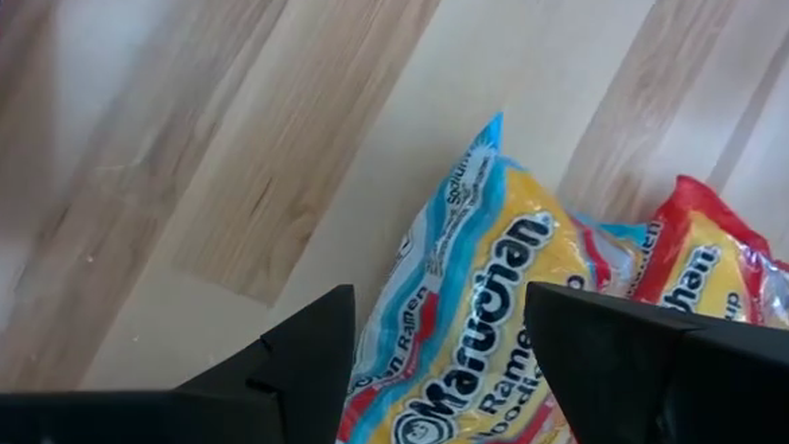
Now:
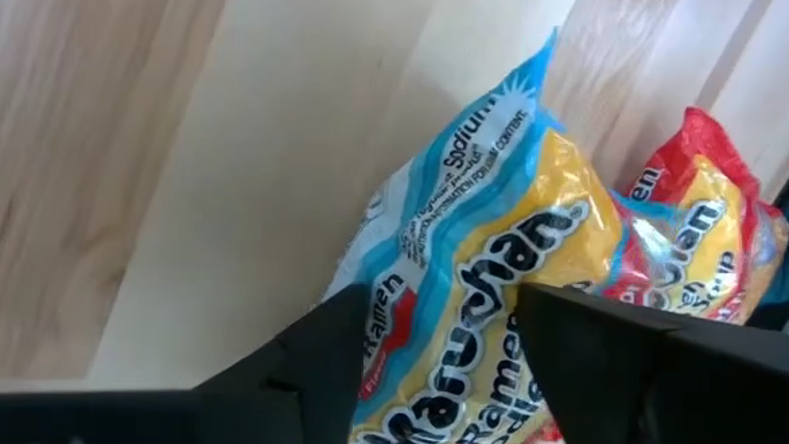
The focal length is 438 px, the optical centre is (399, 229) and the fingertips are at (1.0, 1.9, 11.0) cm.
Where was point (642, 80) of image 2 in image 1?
[656, 160]
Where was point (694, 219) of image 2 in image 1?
[694, 262]
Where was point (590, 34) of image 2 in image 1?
[613, 124]
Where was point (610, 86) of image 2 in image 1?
[631, 161]
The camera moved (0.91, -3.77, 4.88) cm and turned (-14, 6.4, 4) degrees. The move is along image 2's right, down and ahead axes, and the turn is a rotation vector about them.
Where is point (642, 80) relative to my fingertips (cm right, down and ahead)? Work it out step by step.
Match in image 1: (656, 160)
Lens distortion: small
With the camera's turn undone = (656, 160) rotated by (14, -6.4, -4) degrees = (601, 34)
Disparity in y = 34 - 80 = -46 px
Pixels from centre = 34 - 229 = -195 px
Depth = (focal length * move down - pixels from centre * move ahead) / disparity = (438 * (-3.77) - (-195) * 4.88) / (-46) = (-1651.26 - (-951.6)) / (-46) = -699.66 / (-46) = 15.2 cm
Right of the camera = (x - centre x) * depth / focal length = (642 - 399) * 15.2 / 438 = 8.4 cm
Down from the camera = (y - centre y) * depth / focal length = (80 - 229) * 15.2 / 438 = -5.2 cm
Offset = (right, down, depth) - fingertips = (8.4, -5.2, 15.2) - (1.0, 1.9, 11.0) = (7.4, -7.1, 4.2) cm
Between the fingers? no
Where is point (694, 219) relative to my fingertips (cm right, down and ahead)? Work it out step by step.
Match in image 1: (694, 262)
Lens distortion: small
With the camera's turn undone = (694, 262) rotated by (14, -6.4, -4) degrees = (629, 137)
Disparity in y = 137 - 219 = -82 px
Pixels from centre = 137 - 229 = -92 px
Depth = (focal length * move down - pixels from centre * move ahead) / disparity = (438 * (-3.77) - (-92) * 4.88) / (-82) = (-1651.26 - (-448.96)) / (-82) = -1202.3 / (-82) = 14.7 cm
Right of the camera = (x - centre x) * depth / focal length = (694 - 399) * 14.7 / 438 = 9.9 cm
Down from the camera = (y - centre y) * depth / focal length = (219 - 229) * 14.7 / 438 = -0.3 cm
Offset = (right, down, depth) - fingertips = (9.9, -0.3, 14.7) - (1.0, 1.9, 11.0) = (8.9, -2.2, 3.7) cm
Between the fingers? no
